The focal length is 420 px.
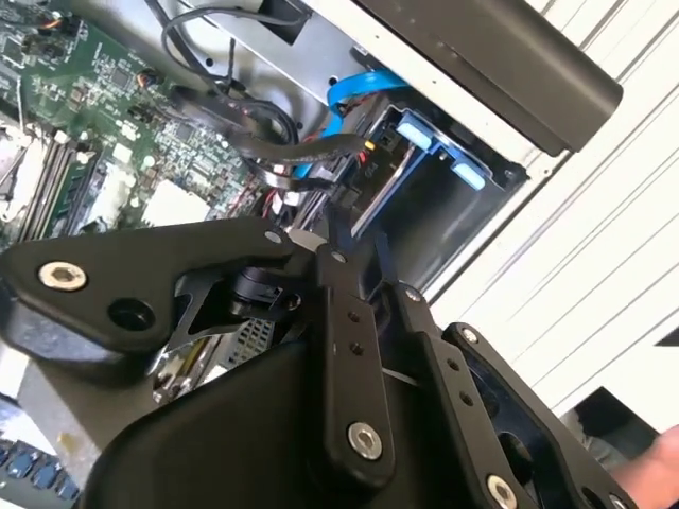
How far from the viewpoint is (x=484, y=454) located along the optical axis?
0.234ft

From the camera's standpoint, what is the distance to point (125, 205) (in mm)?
360

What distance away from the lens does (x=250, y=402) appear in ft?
0.234

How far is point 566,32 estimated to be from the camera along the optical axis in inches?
11.64

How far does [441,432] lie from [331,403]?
0.077 ft

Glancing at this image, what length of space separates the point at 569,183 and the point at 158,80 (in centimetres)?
33.2

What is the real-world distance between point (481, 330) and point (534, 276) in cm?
7.2

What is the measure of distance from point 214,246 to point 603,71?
0.167 m

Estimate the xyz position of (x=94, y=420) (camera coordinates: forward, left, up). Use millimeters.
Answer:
(64, 37, -26)

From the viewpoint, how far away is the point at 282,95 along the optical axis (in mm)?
324

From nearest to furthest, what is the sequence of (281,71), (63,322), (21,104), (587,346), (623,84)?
1. (63,322)
2. (281,71)
3. (623,84)
4. (21,104)
5. (587,346)

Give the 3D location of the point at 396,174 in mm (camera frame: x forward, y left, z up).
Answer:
(205, -28, 38)

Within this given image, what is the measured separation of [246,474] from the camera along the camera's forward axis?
0.060 m

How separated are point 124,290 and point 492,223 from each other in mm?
162

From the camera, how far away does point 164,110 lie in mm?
325

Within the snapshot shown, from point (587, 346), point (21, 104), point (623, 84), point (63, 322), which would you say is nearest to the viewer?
point (63, 322)

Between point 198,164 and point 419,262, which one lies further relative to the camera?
point 198,164

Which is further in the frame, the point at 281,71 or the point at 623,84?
the point at 623,84

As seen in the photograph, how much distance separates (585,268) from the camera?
0.371m

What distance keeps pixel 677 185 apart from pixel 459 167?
0.262 metres

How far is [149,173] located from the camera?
34.4cm

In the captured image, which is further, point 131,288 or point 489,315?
point 489,315

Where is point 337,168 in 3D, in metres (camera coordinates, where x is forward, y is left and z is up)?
(0.204, 0.000, 0.041)
